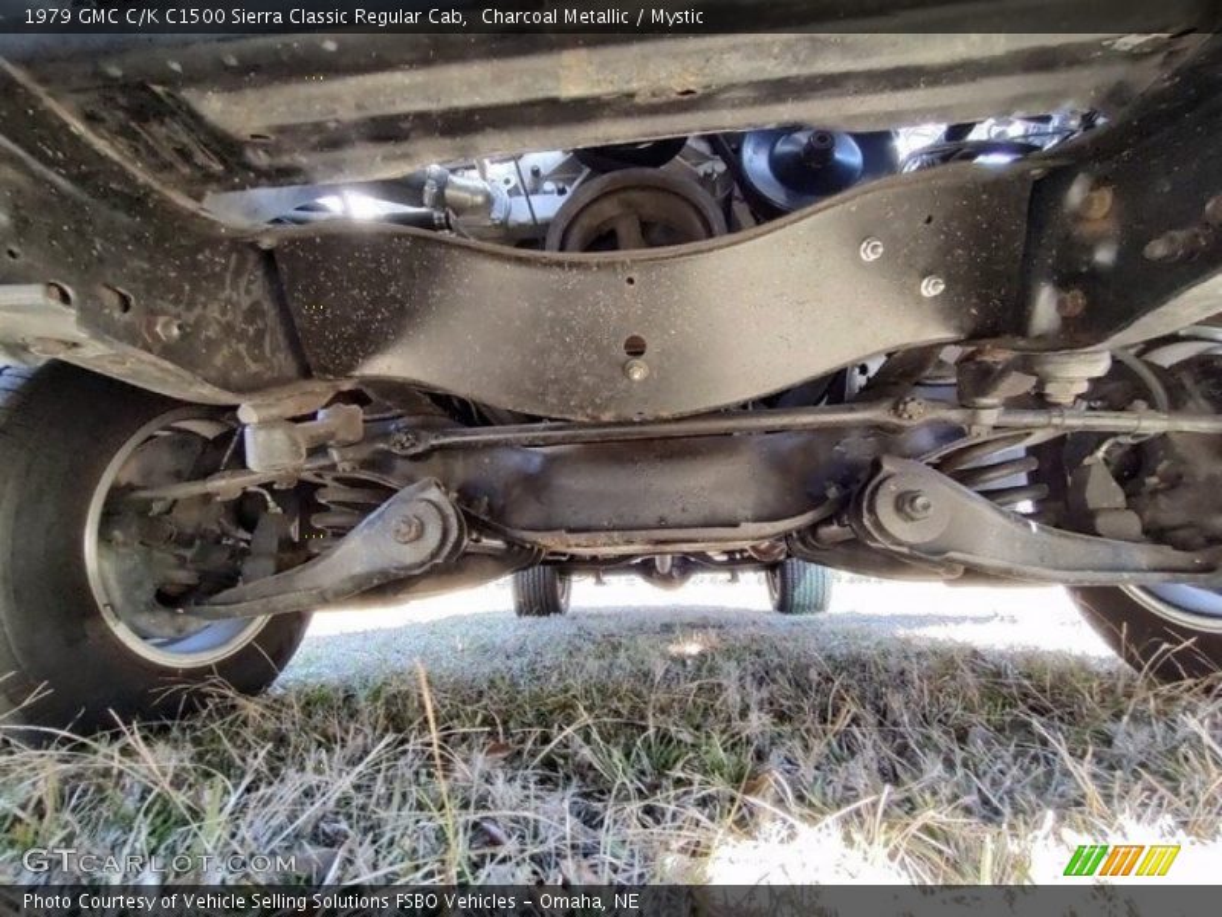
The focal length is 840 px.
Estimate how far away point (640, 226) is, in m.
1.04
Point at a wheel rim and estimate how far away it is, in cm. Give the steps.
Pixel: (133, 573)
Opposite edges: (139, 430), (167, 665)
Apparent size = √((167 − 139)² + (665 − 430)²) = 237 px
True size ≈ 32.5 cm
Depth = focal length × true size / apparent size = 840 × 32.5 / 237 = 115.2 cm
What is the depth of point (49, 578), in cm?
102.5
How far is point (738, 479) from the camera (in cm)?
112.4
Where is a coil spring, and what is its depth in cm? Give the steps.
Pixel: (995, 471)
Opposite edges: (950, 454), (1047, 492)
Apparent size = √((1047 − 950)² + (492 − 454)²) = 104 px
True size ≈ 15.6 cm
Depth = focal length × true size / apparent size = 840 × 15.6 / 104 = 126.0 cm
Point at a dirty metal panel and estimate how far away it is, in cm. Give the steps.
Pixel: (660, 301)
Opposite edges: (300, 332), (1015, 271)
Apparent size = √((1015 − 300)² + (332 − 271)²) = 718 px
True size ≈ 73.2 cm
Depth = focal length × true size / apparent size = 840 × 73.2 / 718 = 85.6 cm
